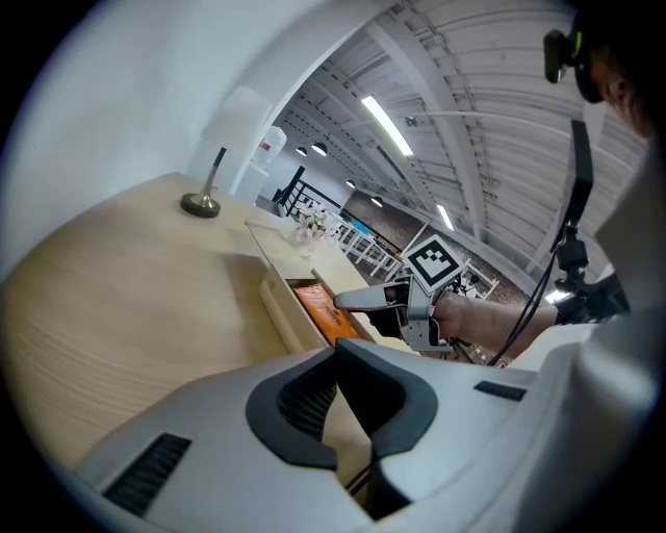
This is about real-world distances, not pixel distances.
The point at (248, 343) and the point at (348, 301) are 0.173 m apart.
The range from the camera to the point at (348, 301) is 0.230 m.
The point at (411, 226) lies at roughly 4.781 m from the camera.
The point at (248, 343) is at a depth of 0.217 m.
